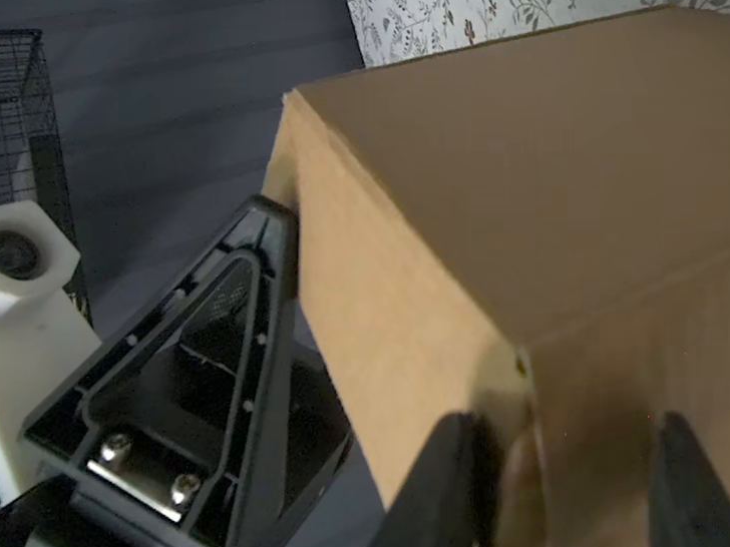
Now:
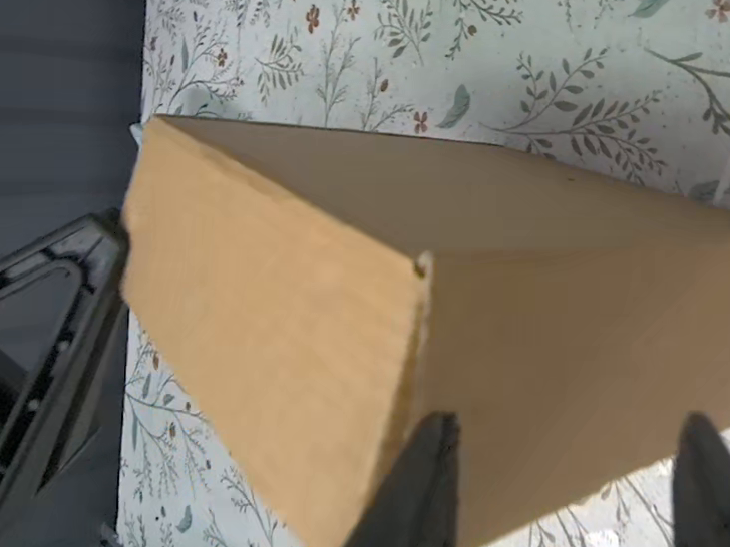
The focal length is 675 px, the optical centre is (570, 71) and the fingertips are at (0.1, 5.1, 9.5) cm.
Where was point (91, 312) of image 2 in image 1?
[278, 298]
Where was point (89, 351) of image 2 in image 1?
[285, 336]
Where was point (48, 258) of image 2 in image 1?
[225, 252]
